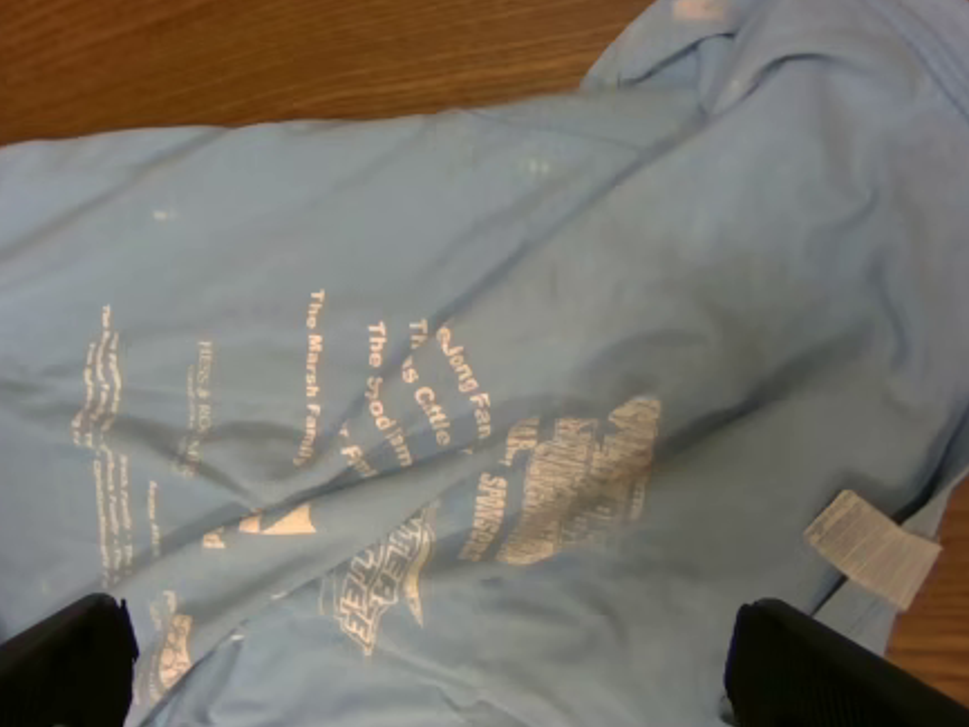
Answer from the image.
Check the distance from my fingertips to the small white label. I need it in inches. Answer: 9 inches
